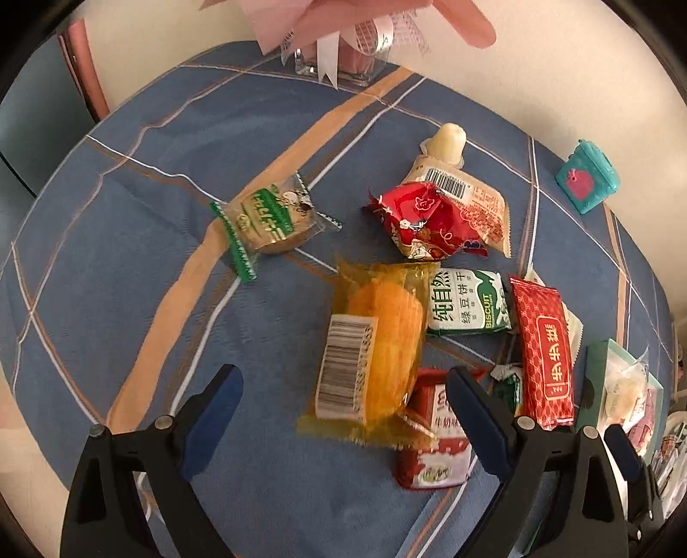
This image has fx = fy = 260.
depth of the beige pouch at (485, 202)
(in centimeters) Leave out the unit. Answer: 17.3
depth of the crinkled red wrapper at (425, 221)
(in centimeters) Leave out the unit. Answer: 14.1
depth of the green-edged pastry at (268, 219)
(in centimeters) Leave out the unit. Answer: 16.0
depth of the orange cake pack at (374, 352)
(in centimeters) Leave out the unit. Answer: 11.4
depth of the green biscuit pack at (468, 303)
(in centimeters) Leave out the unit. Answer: 15.2
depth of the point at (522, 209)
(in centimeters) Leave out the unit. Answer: 21.9
